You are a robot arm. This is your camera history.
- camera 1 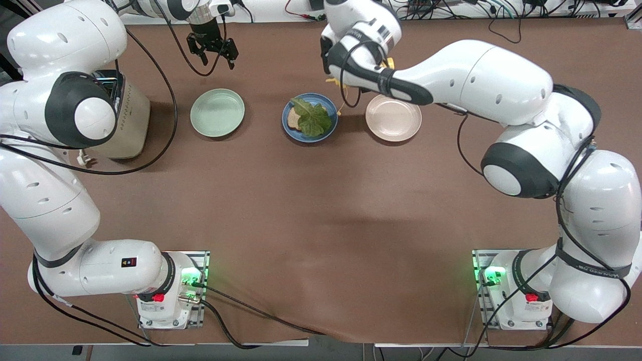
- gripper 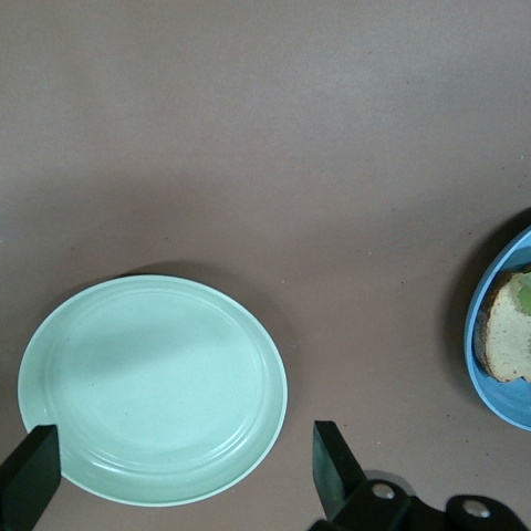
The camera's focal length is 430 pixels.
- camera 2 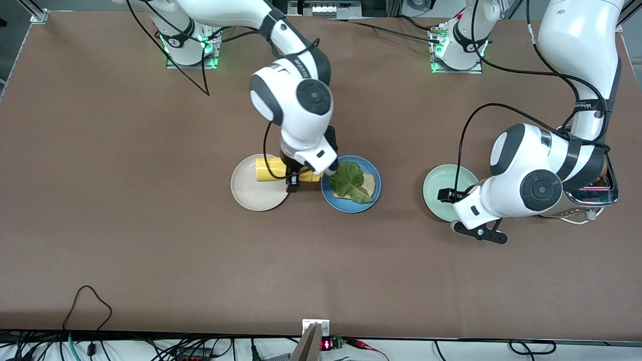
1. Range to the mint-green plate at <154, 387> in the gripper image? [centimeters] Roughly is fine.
34 cm.
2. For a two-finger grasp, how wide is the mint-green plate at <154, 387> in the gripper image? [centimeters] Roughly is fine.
20 cm.
